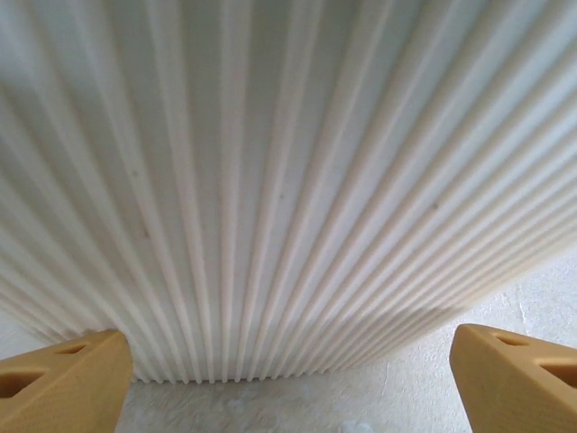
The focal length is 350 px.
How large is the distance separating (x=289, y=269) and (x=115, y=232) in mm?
37

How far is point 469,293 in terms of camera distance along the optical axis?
10.2 cm

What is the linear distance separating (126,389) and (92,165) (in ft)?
0.227

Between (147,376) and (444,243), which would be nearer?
(444,243)

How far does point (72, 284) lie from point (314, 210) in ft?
0.183

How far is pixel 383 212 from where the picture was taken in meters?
0.067

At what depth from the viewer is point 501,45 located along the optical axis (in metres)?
0.045

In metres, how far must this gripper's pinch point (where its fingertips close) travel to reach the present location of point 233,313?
0.017

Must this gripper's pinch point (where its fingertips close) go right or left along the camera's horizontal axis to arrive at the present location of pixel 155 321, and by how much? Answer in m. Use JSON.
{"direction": "left", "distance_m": 0.036}

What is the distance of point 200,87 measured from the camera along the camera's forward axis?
0.149 ft

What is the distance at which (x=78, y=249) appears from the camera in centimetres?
6.7

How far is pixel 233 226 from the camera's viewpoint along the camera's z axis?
0.215 ft

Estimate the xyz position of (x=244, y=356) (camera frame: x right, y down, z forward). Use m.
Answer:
(-0.014, 0.051, 0.125)

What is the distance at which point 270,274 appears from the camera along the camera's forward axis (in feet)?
0.264

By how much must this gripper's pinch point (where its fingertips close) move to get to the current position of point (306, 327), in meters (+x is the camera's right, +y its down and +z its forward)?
(0.006, 0.000, 0.014)

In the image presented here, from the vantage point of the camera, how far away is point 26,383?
7.2cm

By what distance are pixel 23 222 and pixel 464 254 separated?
9.1 centimetres

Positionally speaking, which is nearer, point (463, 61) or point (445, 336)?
point (463, 61)

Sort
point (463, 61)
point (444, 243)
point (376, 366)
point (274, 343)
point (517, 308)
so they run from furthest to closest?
point (517, 308) → point (376, 366) → point (274, 343) → point (444, 243) → point (463, 61)

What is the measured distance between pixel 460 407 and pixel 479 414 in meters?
0.087

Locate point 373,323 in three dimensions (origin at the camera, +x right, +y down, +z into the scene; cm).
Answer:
(2.8, 3.5, 11.2)

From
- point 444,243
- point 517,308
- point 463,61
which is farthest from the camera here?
point 517,308

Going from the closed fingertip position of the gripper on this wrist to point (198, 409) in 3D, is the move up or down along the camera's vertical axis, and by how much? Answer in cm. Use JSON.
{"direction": "down", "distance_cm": 4.5}

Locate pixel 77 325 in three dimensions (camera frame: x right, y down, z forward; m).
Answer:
(-0.055, 0.029, 0.092)

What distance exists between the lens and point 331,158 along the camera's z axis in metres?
0.055

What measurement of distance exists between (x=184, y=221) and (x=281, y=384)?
4.53 inches

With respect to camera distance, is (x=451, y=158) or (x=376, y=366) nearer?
(x=451, y=158)
